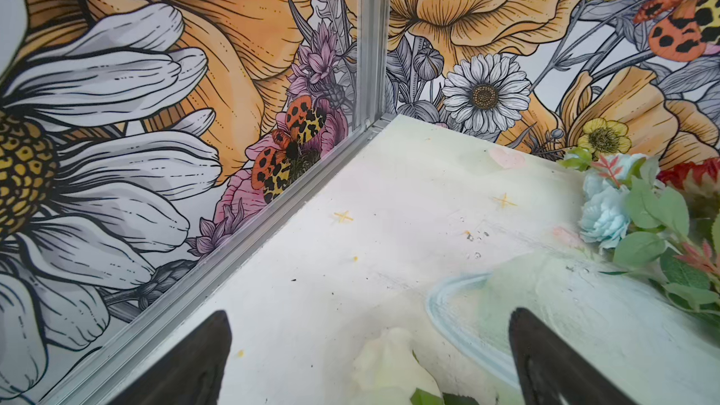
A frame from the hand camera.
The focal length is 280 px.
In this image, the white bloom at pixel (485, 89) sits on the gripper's right.
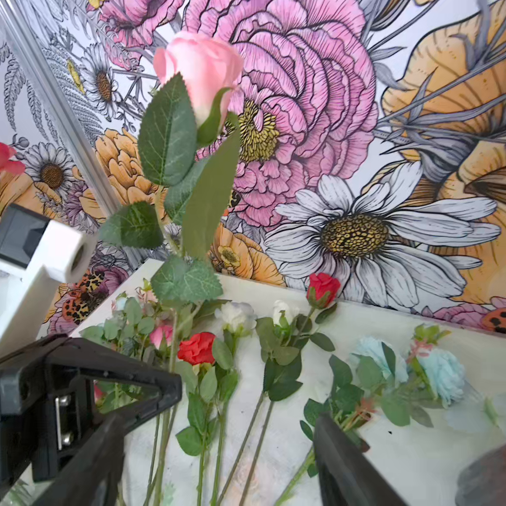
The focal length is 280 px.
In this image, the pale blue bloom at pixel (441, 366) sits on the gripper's right.
